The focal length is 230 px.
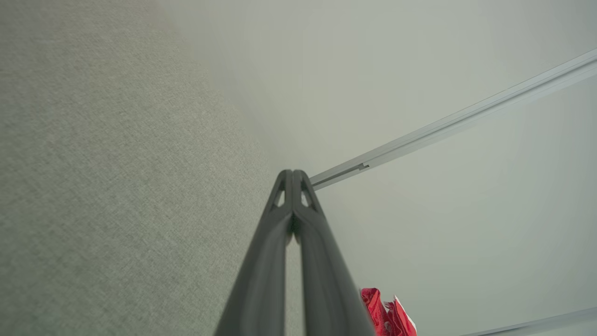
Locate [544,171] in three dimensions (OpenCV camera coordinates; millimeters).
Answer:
(775, 29, 688)

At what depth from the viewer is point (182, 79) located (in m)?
0.305

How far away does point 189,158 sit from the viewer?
0.249 metres

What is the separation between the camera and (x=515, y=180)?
2.343 feet

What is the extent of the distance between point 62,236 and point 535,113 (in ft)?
3.219

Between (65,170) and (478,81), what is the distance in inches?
32.40

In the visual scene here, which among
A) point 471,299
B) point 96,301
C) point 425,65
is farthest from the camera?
point 471,299

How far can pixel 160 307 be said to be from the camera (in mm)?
163

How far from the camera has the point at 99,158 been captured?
170mm

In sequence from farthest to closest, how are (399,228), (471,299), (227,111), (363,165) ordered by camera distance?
(471,299) > (399,228) > (363,165) > (227,111)

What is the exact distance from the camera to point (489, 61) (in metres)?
0.583

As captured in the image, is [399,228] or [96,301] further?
[399,228]

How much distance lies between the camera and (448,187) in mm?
754

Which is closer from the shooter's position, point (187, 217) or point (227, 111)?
point (187, 217)

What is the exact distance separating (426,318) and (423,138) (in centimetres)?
90.9

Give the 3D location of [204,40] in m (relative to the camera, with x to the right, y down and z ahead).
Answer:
(-0.273, -0.352, 0.649)

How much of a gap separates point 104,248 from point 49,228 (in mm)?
33

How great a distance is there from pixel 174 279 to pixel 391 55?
2.199 ft

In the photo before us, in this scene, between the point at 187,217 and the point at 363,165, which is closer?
the point at 187,217

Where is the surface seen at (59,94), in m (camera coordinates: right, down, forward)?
(-0.181, -0.051, 0.163)

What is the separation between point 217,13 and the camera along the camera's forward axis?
2.036 ft

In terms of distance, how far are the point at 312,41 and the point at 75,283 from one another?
657 millimetres

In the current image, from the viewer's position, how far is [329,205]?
0.840 metres
